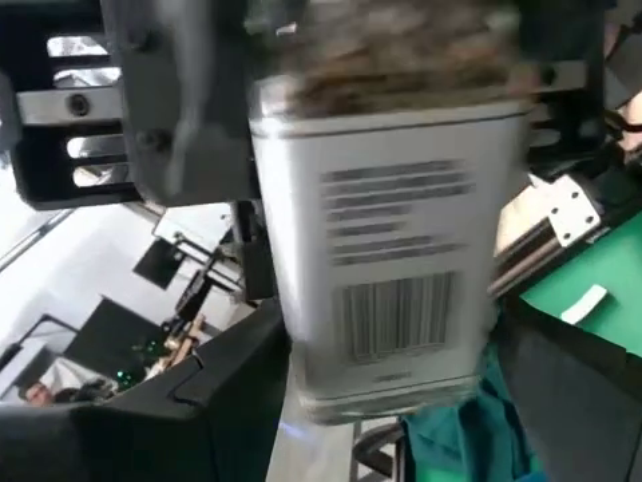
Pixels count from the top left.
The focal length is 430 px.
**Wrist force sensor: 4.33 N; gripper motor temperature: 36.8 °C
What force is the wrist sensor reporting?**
4.33 N

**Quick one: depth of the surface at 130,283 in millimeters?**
The depth is 3986 mm.

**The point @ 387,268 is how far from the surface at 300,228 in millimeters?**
It comes to 18 mm.

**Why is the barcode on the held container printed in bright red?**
It isn't red; the bars are dark grey.

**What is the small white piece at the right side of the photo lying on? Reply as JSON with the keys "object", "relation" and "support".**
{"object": "small white piece", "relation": "on", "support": "green surface"}

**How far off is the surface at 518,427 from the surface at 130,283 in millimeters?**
Somewhere around 4053 mm.

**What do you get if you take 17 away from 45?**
Taking 17 away from 45 leaves 28.

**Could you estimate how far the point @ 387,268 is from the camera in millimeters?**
Estimated at 81 mm.

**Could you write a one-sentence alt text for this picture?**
A robot gripper holds up a labelled container in a cluttered, brightly lit workspace.

